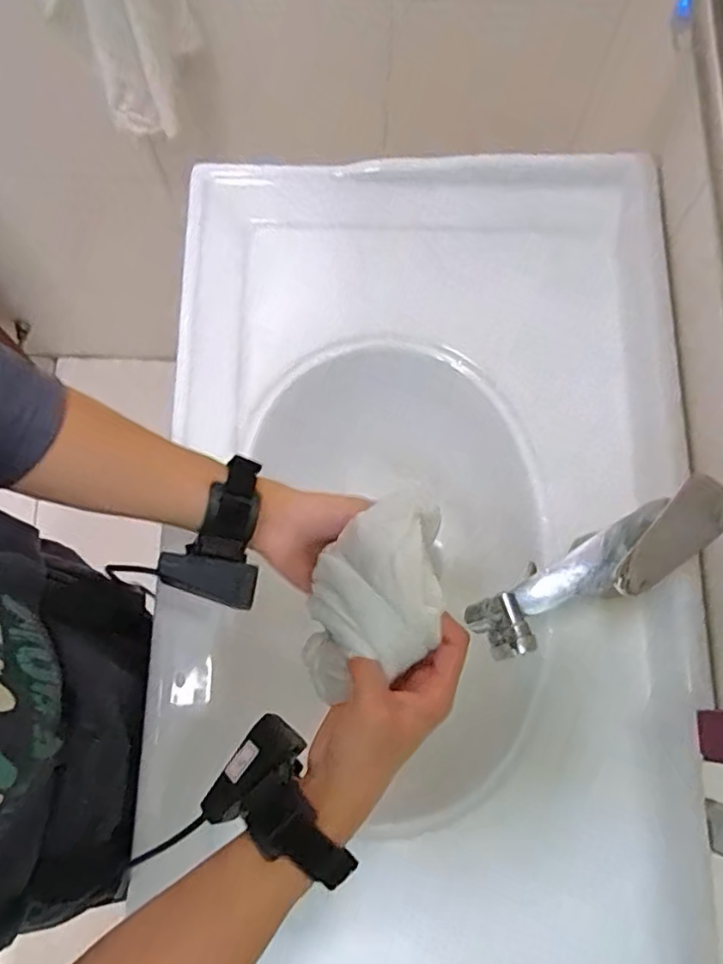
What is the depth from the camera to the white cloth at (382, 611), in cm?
36.4
